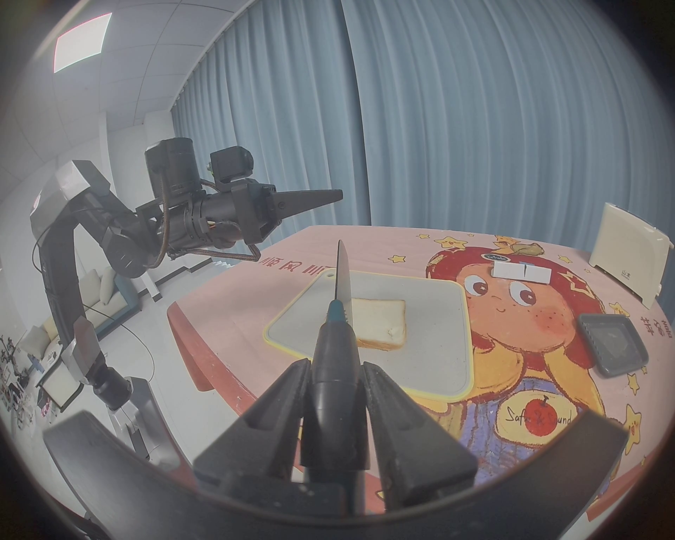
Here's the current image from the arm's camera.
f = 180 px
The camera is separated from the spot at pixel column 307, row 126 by 1.005 m.
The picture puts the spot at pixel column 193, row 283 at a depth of 2.304 m.
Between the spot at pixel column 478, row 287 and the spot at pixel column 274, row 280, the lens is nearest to the spot at pixel column 478, row 287.
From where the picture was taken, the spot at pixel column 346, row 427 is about 0.055 m away.
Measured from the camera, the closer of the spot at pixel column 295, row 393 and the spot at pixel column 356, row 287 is the spot at pixel column 295, row 393.
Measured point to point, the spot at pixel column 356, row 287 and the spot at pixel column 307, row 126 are 1.224 m apart.
